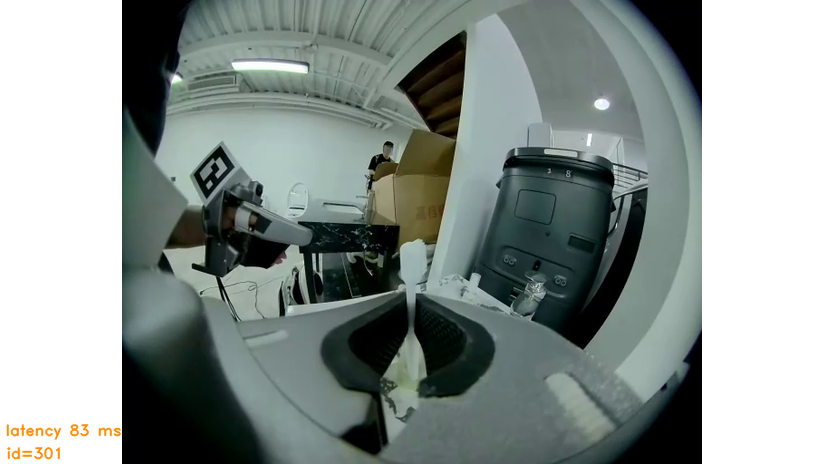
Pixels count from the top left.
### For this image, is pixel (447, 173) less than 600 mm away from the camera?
no

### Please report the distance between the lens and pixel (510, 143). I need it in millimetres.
861 mm

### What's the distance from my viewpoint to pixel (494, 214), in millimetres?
635 mm

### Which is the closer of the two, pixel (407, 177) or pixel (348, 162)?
pixel (407, 177)

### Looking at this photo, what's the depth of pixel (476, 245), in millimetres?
914 mm

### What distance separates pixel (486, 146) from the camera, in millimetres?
688 mm

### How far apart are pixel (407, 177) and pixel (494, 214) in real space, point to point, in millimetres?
511 mm

